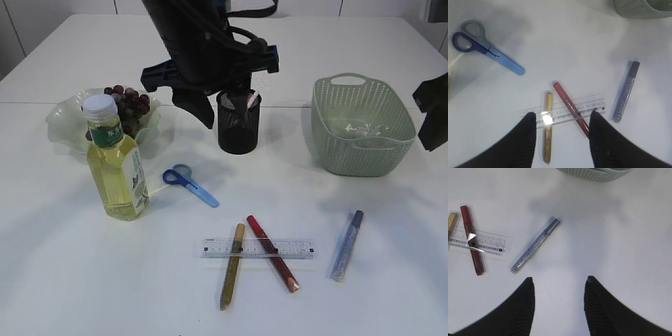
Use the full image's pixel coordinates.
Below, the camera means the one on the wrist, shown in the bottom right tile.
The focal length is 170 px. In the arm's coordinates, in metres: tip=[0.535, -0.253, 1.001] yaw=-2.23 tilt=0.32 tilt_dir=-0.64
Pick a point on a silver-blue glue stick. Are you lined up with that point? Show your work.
Silver-blue glue stick: pixel (536, 245)
Where the gripper would land: (557, 247)
Offset right in the picture ≈ -0.040 m
Offset up in the picture ≈ 0.004 m
Picture right, in the arm's axes = (cos(yaw), sin(yaw)) = (cos(-2.23), sin(-2.23)) = (-0.612, -0.790)
Picture up, in the arm's axes = (-sin(yaw), cos(yaw)) = (0.790, -0.612)
Move = offset right × picture right + offset up × picture up = -0.040 × (-0.612, -0.790) + 0.004 × (0.790, -0.612) = (0.028, 0.029) m
Goal = tip + move = (0.535, -0.253) + (0.028, 0.029) = (0.563, -0.224) m
Length of the move = √(0.028² + 0.029²) = 0.040 m
Lined up (within 0.02 m)? 0.040 ≥ 0.02, so no
